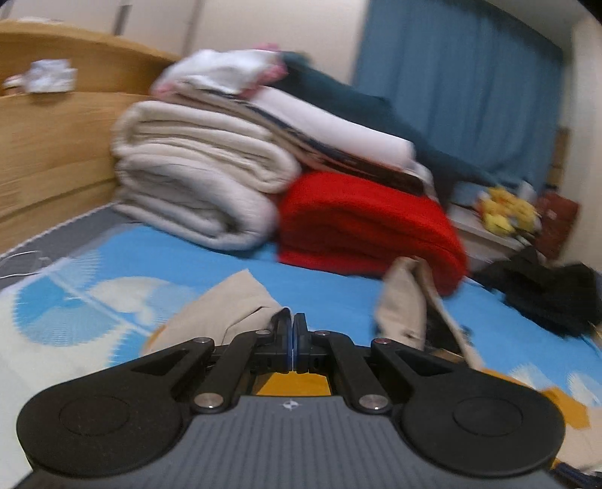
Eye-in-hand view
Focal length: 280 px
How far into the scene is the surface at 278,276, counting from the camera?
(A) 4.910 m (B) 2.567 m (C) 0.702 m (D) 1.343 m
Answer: (C)
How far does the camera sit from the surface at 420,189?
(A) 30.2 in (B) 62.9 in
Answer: (A)
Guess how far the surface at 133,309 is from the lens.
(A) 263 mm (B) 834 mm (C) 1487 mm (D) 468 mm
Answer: (D)
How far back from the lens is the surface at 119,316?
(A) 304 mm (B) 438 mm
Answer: (B)
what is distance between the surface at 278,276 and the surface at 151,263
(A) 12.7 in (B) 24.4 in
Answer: (A)
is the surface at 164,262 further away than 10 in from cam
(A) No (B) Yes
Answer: (B)
